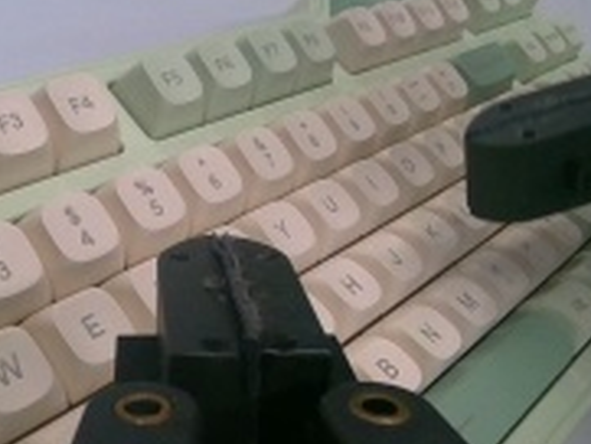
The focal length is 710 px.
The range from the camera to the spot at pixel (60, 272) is 12.7 centimetres.
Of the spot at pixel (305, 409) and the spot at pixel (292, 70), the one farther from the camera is the spot at pixel (292, 70).
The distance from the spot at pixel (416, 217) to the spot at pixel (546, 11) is 29.0 centimetres.
